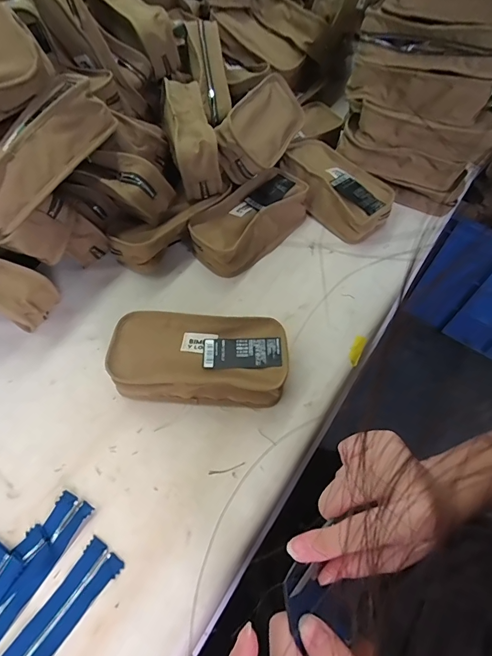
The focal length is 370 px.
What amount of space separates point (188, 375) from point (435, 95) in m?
0.498

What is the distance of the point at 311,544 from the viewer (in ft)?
0.738

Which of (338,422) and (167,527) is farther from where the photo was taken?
(338,422)

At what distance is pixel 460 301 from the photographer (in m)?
1.216

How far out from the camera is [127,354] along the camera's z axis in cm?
38.9

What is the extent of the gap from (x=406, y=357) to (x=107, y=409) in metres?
1.183

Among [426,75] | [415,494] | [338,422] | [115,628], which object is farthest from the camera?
[338,422]

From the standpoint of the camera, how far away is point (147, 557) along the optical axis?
0.340 m

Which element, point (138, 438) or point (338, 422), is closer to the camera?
point (138, 438)

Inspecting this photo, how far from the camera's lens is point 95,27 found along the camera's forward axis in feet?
1.670

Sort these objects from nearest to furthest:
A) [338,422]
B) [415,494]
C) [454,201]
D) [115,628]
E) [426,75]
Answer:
[415,494] → [115,628] → [426,75] → [454,201] → [338,422]

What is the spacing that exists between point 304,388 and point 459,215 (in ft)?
2.764

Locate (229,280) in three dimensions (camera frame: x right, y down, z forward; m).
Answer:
(-0.022, -0.066, 0.513)

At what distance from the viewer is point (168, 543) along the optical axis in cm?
34.6

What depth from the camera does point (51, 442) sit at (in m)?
0.395

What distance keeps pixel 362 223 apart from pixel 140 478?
423 millimetres

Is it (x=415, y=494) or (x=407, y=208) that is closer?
(x=415, y=494)

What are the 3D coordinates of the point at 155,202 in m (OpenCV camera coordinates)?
(-0.113, -0.158, 0.462)

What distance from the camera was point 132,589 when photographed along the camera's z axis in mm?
328

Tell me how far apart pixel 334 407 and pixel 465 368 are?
1075 mm

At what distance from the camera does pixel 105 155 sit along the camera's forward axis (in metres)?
0.440

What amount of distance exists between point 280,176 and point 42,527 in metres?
0.526

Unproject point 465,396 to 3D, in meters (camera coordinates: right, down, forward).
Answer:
(0.765, 0.240, 1.296)
